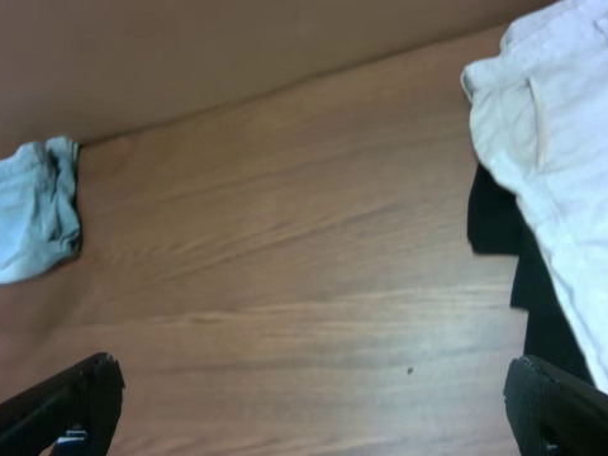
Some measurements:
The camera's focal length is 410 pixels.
From where the picture was taken, pixel <531, 137> is about 46.9 centimeters away.
From the lens, pixel <538, 221> is about 44.2 centimeters away.
A straight line from pixel <208, 284> to pixel <170, 302> would be 6.9 centimeters long.
In this image, the depth of pixel <323, 221> is roughly 58.3 centimeters.
